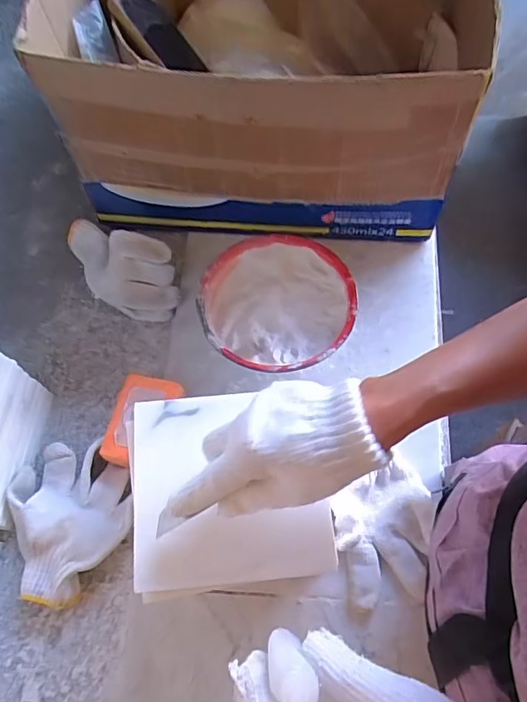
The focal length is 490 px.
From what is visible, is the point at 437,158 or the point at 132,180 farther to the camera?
the point at 132,180

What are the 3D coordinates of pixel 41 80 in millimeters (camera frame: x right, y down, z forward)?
(-190, -227, 497)

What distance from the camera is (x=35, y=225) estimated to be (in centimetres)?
68.1

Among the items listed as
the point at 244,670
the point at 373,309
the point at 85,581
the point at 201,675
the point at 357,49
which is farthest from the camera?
the point at 357,49

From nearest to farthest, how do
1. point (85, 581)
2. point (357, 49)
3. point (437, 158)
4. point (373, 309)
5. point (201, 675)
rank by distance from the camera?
point (201, 675), point (85, 581), point (437, 158), point (373, 309), point (357, 49)

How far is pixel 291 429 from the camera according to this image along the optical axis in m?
0.300

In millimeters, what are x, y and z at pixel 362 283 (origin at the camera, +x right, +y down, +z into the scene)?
(122, -75, 607)

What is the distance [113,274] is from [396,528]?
41.0cm

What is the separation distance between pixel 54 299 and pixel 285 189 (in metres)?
0.302

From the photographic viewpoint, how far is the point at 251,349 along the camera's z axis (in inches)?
20.77

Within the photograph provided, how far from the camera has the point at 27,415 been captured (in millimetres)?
523

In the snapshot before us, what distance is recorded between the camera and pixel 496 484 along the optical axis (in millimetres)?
366

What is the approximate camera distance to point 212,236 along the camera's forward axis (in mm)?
644

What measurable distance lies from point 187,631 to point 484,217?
150.0 centimetres

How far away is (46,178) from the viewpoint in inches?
28.41

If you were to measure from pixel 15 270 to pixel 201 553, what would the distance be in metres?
0.462

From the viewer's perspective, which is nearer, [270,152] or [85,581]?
[85,581]

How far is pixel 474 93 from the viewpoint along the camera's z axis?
46.6cm

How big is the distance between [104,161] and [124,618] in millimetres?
464

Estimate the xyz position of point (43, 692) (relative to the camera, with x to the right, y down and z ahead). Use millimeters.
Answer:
(-205, 318, 417)

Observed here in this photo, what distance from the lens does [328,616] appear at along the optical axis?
41.9cm

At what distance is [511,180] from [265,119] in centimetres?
126.4

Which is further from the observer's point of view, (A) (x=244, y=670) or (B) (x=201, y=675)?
(B) (x=201, y=675)
